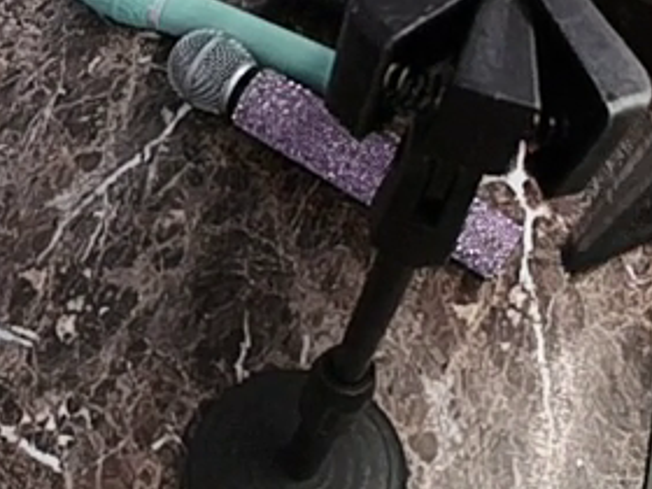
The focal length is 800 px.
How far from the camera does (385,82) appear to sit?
4.86 inches

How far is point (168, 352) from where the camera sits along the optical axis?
417 millimetres

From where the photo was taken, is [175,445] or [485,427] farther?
[485,427]

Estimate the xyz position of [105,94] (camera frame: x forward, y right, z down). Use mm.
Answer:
(499, -142, -97)

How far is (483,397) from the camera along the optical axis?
428 millimetres

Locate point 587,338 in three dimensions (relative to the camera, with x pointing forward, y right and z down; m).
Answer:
(0.454, 0.154, 0.057)

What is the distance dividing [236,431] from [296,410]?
3.2 cm

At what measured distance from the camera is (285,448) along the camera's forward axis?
37.4 cm

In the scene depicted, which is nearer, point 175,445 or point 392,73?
point 392,73

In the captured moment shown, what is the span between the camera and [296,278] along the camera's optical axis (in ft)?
1.479

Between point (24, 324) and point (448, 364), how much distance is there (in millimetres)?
232

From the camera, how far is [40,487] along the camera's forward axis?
370 millimetres

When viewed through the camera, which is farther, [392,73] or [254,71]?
[254,71]

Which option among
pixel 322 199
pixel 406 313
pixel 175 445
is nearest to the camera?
pixel 175 445

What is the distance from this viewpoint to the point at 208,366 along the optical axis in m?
0.417

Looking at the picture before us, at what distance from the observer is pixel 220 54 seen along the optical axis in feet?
1.535

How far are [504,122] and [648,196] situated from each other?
11.5 cm

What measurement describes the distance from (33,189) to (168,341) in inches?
5.06

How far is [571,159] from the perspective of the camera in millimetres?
127

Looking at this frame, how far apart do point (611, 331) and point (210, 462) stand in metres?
0.244

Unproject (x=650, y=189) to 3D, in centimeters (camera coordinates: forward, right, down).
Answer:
(21.1, 9.1, -1.4)

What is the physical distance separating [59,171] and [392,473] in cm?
26.2

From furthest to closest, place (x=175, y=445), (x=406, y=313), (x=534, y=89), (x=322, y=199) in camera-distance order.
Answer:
(x=322, y=199)
(x=406, y=313)
(x=175, y=445)
(x=534, y=89)
